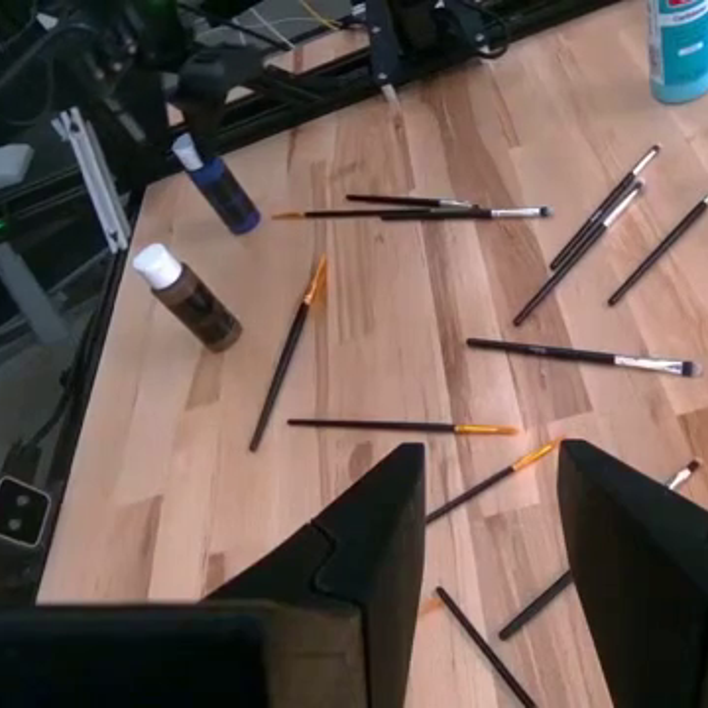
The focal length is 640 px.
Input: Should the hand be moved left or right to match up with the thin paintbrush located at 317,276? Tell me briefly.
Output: Left, that's it.
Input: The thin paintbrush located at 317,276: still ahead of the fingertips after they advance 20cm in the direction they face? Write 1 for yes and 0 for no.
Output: 1
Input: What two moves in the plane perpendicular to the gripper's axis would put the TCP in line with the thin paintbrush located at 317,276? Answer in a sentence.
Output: The gripper should go 11.7cm left and 7.1cm down.
